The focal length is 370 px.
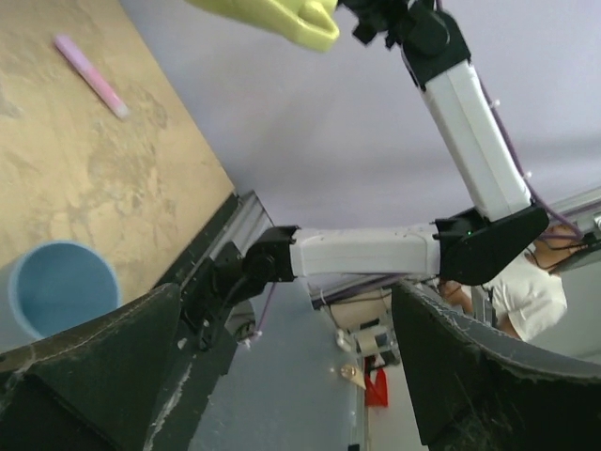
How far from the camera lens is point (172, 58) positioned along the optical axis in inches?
27.43

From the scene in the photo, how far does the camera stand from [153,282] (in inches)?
18.42

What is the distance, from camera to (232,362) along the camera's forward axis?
1.758 ft

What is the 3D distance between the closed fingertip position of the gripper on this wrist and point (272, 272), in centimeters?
35.4

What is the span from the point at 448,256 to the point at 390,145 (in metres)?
0.356

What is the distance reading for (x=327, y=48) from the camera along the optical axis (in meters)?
0.261

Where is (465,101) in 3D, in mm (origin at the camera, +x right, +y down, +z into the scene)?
(173, -137, 392)

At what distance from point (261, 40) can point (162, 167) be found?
0.990ft

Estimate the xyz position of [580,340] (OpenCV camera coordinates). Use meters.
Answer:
(2.086, 0.847, 2.732)

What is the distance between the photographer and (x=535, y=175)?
0.716 meters

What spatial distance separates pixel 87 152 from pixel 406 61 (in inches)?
15.46

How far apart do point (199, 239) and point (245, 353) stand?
0.645 feet

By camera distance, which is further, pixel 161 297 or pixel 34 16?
pixel 34 16

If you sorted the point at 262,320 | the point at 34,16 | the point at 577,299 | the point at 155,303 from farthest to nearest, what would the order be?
1. the point at 577,299
2. the point at 262,320
3. the point at 34,16
4. the point at 155,303

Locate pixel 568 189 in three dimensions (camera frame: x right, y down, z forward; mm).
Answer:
(525, -78, 720)

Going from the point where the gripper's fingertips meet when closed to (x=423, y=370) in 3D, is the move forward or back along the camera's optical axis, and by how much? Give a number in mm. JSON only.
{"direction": "back", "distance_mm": 38}

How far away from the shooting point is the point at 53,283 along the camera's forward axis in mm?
290

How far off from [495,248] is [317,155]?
0.426 meters

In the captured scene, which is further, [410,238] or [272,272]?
[272,272]

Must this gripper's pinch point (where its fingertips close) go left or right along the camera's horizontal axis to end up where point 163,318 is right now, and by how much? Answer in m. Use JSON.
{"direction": "left", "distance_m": 0.042}

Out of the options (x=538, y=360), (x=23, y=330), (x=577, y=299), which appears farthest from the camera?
(x=577, y=299)

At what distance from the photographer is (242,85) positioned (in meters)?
0.707

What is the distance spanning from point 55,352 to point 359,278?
83.6cm

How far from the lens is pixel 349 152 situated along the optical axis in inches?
29.41

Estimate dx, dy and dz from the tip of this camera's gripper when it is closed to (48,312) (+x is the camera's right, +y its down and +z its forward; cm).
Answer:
(-20.4, 4.4, 14.9)

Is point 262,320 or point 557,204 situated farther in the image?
point 557,204

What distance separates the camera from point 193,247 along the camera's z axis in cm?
56.8
